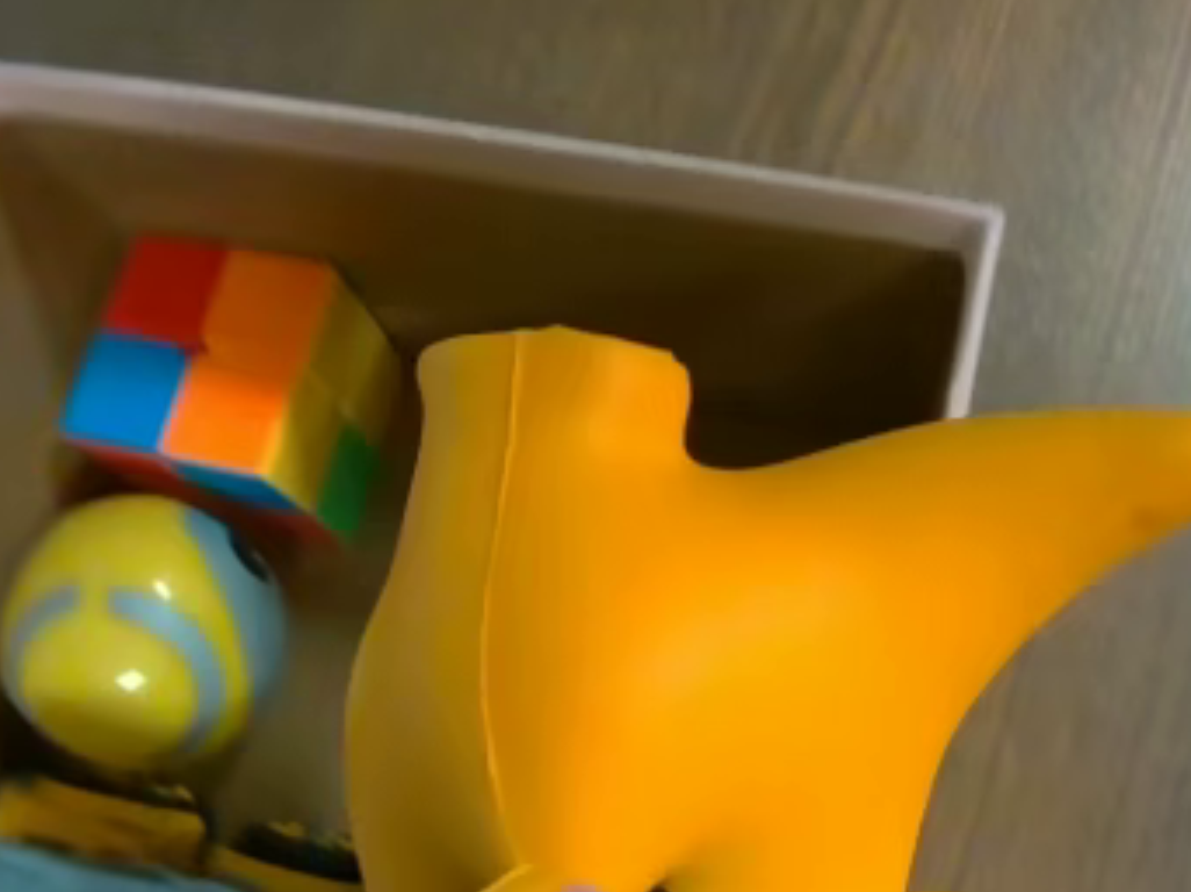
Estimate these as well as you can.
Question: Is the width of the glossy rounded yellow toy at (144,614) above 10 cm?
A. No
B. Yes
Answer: A

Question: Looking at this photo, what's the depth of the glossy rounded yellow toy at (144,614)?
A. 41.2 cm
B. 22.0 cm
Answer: B

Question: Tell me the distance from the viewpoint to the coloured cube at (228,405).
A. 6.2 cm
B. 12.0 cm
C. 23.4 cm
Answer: C

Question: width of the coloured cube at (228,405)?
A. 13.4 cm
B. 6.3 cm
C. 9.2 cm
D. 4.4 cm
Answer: B

